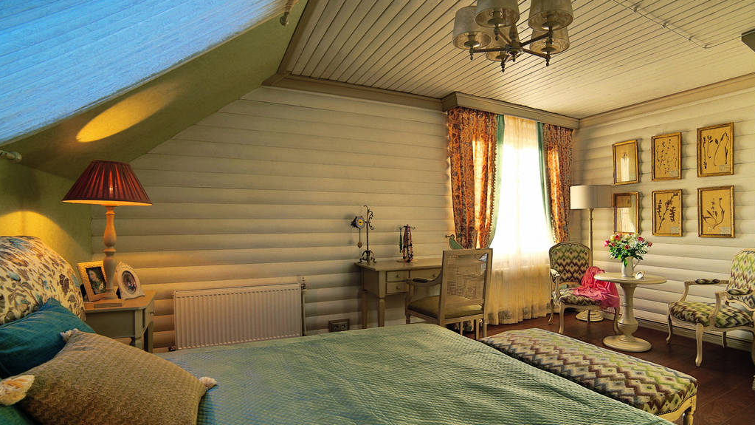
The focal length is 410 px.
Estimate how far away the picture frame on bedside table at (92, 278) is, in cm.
256.2
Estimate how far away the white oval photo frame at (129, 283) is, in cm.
265.8
